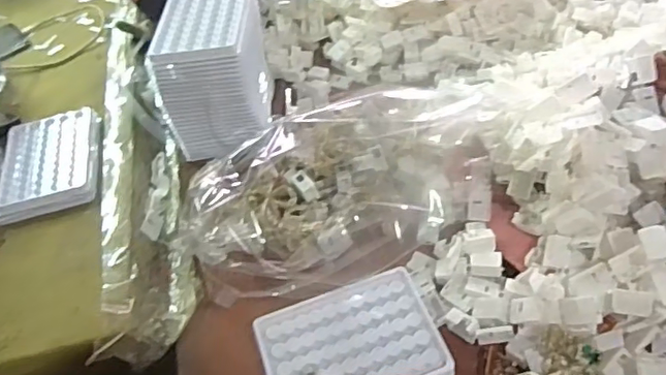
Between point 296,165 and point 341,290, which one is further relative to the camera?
point 296,165

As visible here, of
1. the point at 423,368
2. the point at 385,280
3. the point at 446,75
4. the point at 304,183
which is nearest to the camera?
the point at 423,368

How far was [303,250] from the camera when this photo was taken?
521 mm

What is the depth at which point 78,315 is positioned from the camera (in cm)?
47.9

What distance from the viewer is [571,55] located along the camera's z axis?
1.875 ft

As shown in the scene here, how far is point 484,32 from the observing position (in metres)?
0.675

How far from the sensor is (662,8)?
0.653 m

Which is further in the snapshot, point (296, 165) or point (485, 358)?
point (296, 165)

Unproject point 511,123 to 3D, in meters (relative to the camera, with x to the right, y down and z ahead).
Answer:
(0.153, -0.055, 0.502)

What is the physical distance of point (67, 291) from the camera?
1.626 feet

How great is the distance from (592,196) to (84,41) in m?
0.655

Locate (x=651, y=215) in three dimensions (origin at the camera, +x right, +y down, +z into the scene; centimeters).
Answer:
(24.3, 2.1, 44.9)

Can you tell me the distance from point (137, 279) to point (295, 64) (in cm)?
32.2

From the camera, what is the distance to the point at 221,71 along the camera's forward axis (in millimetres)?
565

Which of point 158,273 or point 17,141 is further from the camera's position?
point 17,141

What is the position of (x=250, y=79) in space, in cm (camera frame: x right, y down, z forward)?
(-8.3, -11.0, 59.6)

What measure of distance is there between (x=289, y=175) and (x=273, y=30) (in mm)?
278

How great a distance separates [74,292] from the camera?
49.4cm

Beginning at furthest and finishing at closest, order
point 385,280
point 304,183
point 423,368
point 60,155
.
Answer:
point 60,155
point 304,183
point 385,280
point 423,368

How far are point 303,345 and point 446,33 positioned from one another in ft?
1.366

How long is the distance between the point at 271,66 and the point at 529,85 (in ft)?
1.021

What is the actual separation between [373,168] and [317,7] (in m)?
0.298

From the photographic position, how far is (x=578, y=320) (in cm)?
41.5
